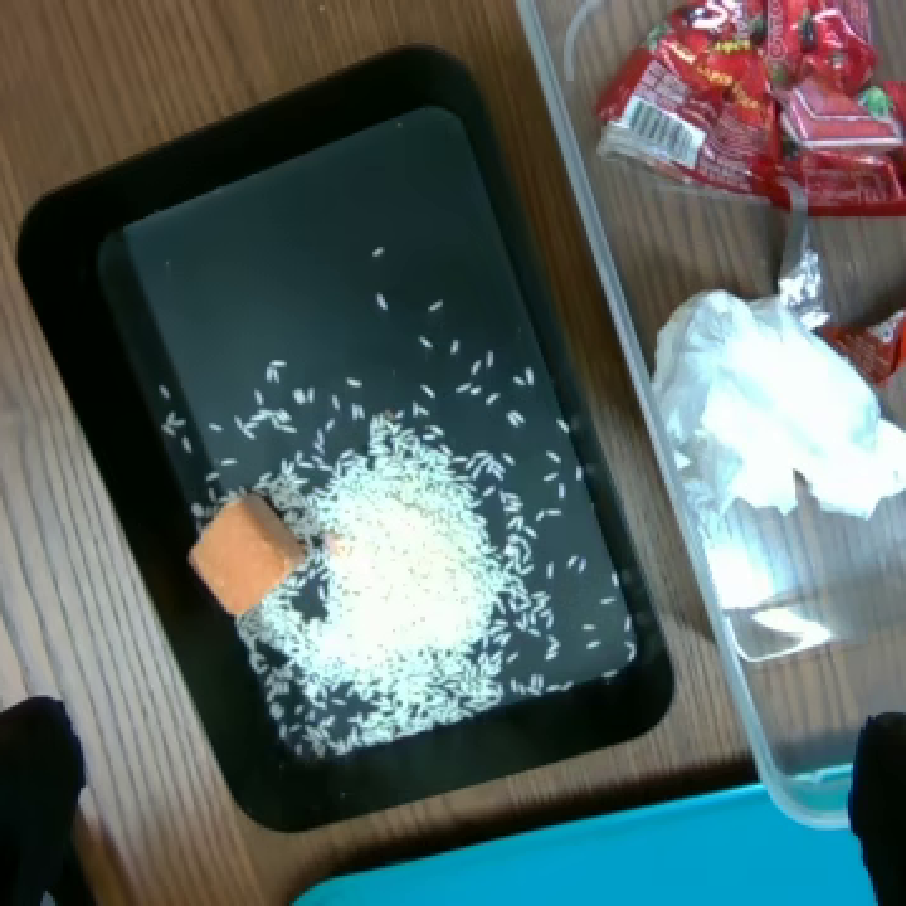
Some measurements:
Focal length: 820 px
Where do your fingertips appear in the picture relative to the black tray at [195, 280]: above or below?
below
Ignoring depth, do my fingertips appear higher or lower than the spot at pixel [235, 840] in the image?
higher
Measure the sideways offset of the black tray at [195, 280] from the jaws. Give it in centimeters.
left: 11
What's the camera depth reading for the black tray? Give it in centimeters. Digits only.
34
